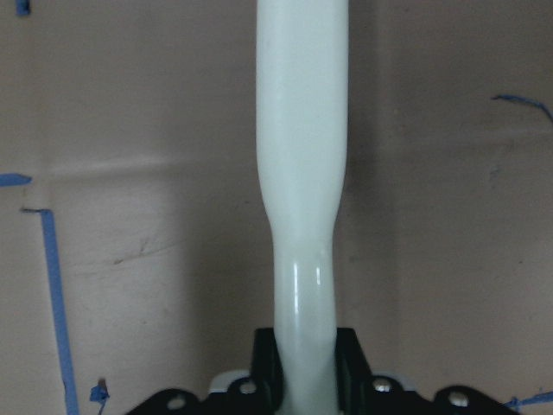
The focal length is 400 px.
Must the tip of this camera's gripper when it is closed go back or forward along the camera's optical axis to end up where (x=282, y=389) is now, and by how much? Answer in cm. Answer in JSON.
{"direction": "back", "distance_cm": 4.8}

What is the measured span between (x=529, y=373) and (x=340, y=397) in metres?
0.33

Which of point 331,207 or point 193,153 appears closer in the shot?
point 331,207

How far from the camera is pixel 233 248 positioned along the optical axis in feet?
1.10

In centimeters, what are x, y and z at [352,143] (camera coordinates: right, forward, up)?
(6.2, 33.4, 5.5)

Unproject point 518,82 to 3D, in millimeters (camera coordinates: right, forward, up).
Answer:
(202, 338, 107)

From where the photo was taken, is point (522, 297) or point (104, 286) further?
point (522, 297)

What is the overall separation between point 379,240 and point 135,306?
8.42 inches

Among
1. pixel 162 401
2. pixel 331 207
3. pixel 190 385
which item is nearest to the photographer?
pixel 162 401

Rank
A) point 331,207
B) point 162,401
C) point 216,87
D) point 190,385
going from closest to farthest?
point 162,401 → point 331,207 → point 216,87 → point 190,385

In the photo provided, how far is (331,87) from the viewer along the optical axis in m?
0.17

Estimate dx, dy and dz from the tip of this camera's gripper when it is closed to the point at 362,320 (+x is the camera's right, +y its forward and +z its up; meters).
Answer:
(0.060, 0.189, -0.039)

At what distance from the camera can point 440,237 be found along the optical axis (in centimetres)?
34.7

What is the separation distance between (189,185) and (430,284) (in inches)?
8.82

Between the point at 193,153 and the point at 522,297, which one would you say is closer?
the point at 193,153

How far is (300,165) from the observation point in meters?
0.16

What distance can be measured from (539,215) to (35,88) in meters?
0.43

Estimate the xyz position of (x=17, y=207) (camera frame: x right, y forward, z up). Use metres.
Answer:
(-0.210, 0.322, 0.002)

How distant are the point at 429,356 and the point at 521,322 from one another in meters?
0.09

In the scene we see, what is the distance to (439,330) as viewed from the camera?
355mm

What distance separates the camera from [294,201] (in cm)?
16.1

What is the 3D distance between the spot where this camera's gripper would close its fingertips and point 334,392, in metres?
0.03

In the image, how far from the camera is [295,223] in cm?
16.0

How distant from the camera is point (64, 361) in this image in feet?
1.10

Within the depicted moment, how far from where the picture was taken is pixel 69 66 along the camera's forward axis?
1.031 feet

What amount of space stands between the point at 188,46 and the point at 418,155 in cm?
20.8

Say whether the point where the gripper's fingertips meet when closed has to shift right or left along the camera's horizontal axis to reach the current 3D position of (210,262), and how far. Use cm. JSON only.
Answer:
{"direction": "left", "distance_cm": 7.0}
